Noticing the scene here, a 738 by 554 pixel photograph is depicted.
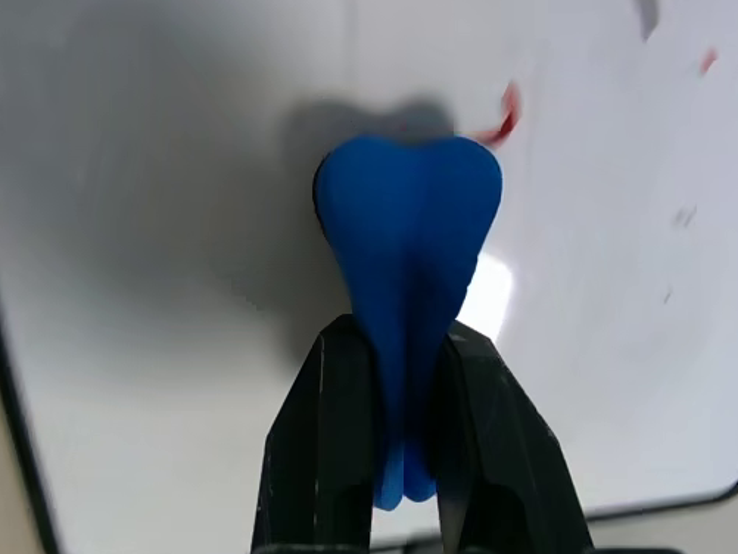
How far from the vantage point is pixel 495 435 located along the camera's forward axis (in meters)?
0.088

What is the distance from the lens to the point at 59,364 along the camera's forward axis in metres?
0.135

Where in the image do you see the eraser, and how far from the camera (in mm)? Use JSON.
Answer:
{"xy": [405, 252], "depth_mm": 111}

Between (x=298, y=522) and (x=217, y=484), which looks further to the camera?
(x=217, y=484)

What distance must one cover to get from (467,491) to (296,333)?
7.2cm

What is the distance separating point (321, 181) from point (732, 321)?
0.137 m

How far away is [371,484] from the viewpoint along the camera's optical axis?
0.263 feet

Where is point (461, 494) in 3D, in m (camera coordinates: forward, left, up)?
(0.086, -0.014, -0.033)

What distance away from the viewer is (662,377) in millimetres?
179

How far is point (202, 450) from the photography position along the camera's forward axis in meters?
0.154

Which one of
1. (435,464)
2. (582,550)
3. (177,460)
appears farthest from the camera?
(177,460)

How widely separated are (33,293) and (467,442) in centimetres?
10.0

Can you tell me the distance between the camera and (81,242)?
0.124 m

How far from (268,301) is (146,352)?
32mm

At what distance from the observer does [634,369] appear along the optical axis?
17.5 cm

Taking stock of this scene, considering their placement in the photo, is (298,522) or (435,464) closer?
(298,522)

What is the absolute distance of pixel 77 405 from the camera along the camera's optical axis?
0.459 ft

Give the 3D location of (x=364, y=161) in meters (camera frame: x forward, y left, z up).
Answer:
(0.110, 0.001, 0.022)
